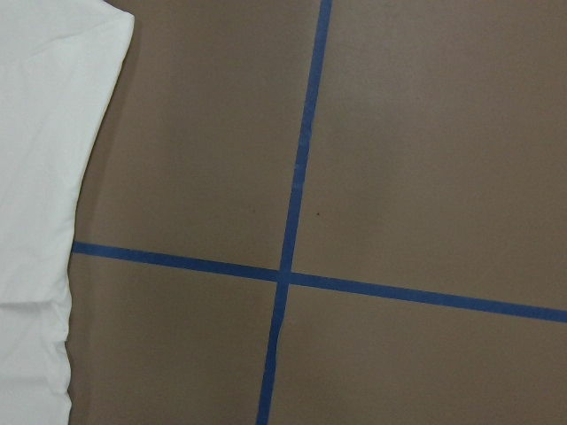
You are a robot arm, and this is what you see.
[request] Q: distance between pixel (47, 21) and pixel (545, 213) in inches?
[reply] 18.2 inches.
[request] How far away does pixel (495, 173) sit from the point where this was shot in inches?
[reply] 13.6 inches.
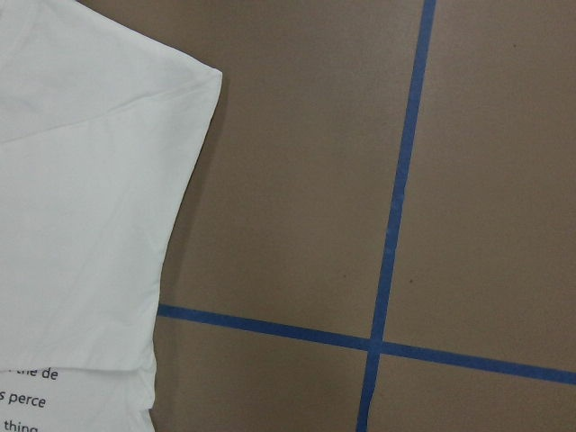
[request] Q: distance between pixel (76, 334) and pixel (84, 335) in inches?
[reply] 0.3 inches.
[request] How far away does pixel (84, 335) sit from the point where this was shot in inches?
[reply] 13.6 inches.
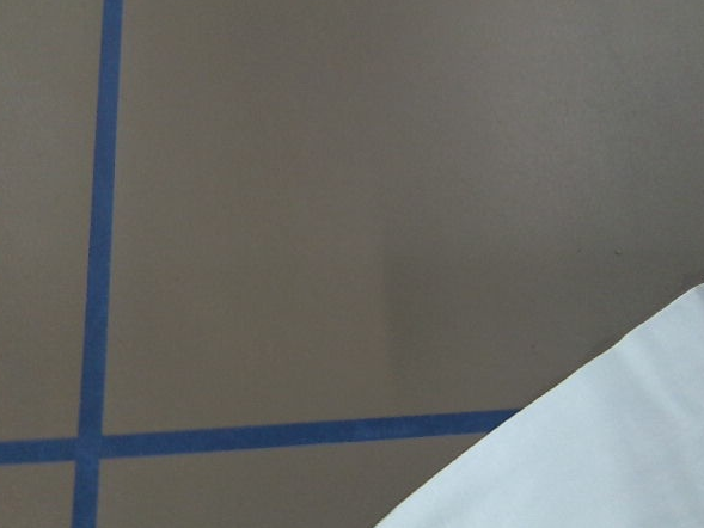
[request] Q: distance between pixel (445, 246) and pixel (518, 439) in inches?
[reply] 3.8 inches.
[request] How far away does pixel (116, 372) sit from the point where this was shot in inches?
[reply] 9.8 inches.
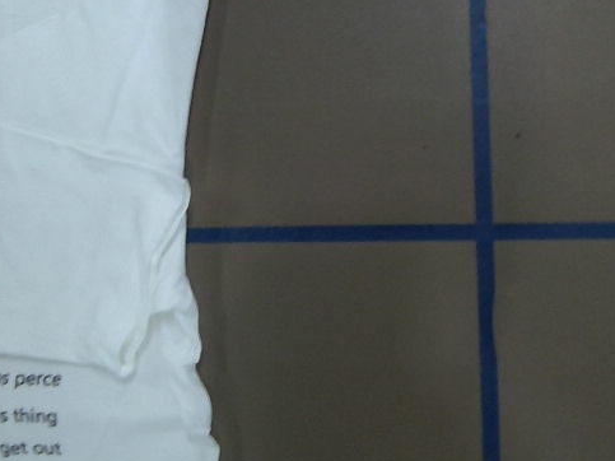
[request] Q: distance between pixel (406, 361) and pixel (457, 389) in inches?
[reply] 1.3 inches.
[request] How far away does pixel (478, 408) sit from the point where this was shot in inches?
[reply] 13.3 inches.
